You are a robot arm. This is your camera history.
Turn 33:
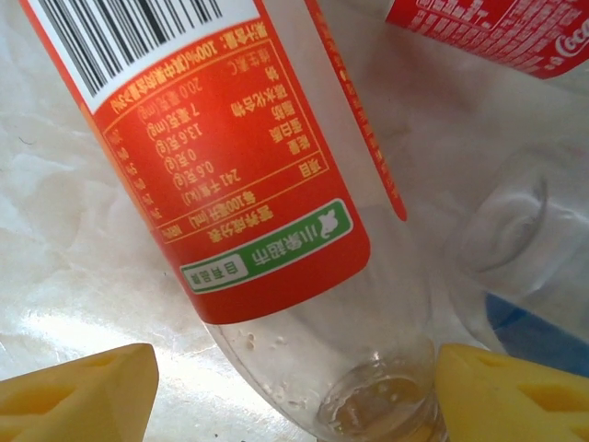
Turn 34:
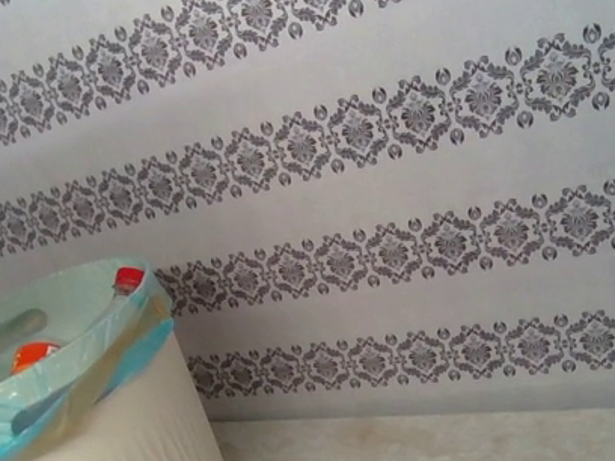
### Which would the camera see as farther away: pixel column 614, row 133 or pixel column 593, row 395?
pixel column 593, row 395

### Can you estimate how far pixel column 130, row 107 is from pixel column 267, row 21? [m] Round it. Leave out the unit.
0.18

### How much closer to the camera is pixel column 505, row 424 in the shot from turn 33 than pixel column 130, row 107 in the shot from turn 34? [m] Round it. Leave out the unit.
0.59

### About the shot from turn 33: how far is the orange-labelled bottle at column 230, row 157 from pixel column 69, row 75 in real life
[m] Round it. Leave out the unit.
0.03

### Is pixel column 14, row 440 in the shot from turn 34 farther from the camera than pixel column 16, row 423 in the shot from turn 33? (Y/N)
Y.

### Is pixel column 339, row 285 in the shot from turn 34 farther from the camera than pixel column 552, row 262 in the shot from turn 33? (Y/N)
Y.

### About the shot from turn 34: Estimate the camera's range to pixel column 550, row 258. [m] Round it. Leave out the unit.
0.59

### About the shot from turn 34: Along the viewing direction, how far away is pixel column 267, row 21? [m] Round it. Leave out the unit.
0.57

